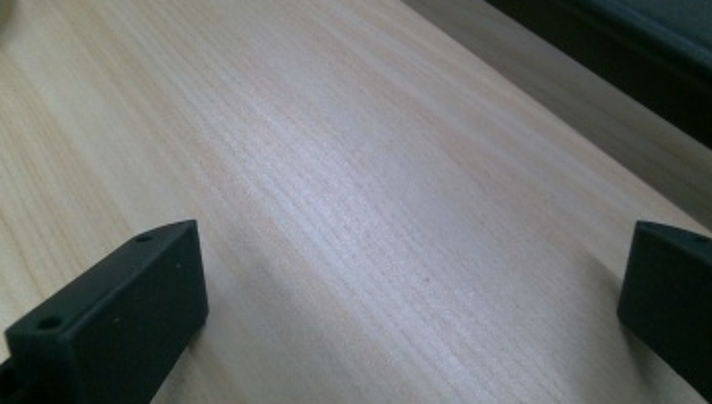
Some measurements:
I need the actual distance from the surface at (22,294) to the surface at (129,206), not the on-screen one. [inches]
1.5 inches
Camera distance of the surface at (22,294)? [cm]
13.3 centimetres
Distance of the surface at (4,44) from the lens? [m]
0.183 metres
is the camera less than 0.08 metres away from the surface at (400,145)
no
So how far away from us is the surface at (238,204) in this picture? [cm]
14.5 centimetres
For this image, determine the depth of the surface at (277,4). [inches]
7.6 inches
